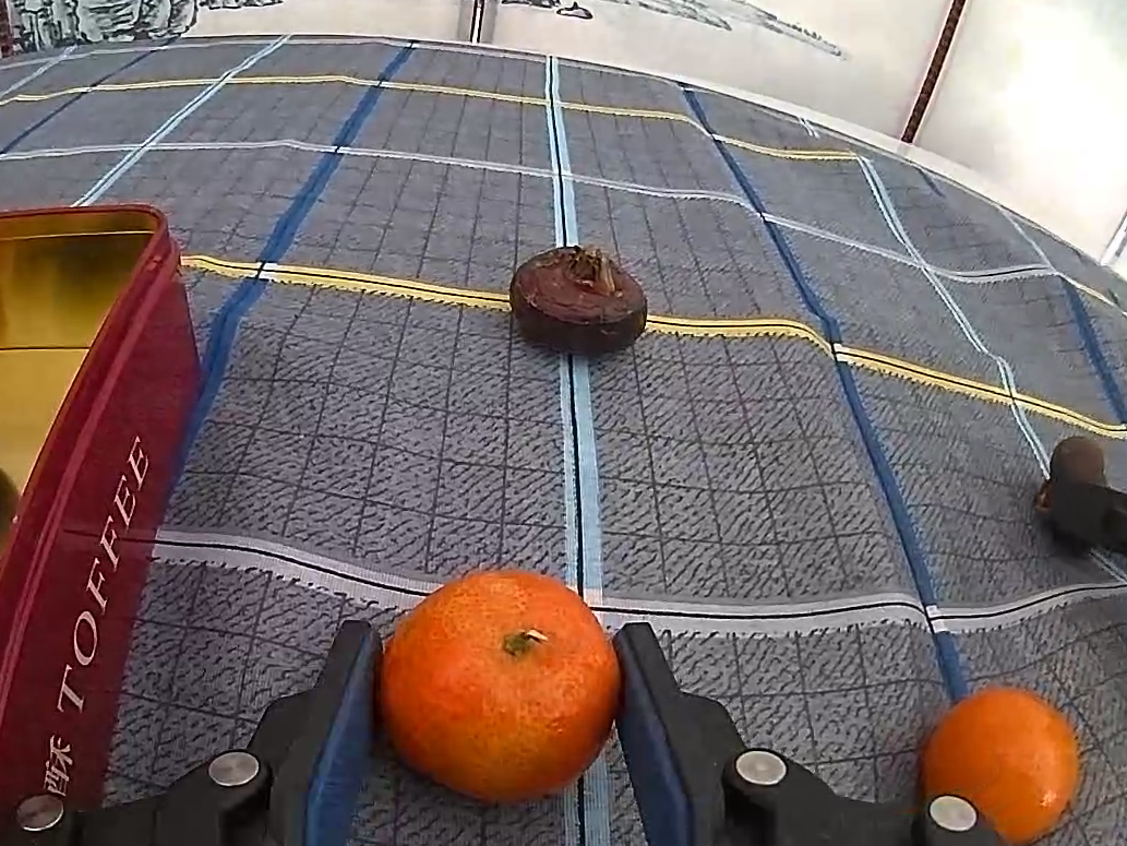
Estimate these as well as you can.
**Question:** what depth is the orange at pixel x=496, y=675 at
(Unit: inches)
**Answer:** 3.8 in

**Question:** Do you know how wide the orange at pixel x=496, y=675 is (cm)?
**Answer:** 3.8 cm

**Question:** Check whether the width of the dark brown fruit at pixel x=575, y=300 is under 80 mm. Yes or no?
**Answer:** yes

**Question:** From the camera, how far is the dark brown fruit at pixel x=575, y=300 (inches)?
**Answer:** 7.3 in

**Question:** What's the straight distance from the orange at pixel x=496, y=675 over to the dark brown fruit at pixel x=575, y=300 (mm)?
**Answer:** 121 mm

